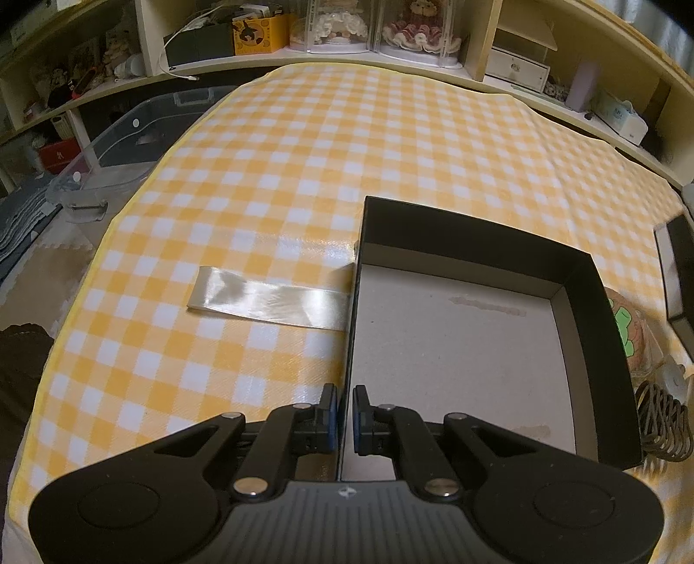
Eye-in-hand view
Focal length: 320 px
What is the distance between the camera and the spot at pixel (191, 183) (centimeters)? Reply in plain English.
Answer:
The depth is 28 cm.
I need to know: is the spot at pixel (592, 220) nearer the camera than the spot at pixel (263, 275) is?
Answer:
No
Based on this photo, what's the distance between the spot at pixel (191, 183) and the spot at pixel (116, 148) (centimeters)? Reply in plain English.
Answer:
Roughly 46 cm in a straight line.
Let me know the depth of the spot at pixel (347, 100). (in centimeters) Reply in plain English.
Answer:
It's 39 cm away.
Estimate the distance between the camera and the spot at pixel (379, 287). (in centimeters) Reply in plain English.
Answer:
About 25 cm.
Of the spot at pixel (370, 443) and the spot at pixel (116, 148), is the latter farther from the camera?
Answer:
Yes
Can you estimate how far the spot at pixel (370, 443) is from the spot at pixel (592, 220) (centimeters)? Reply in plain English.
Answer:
Roughly 44 cm in a straight line.
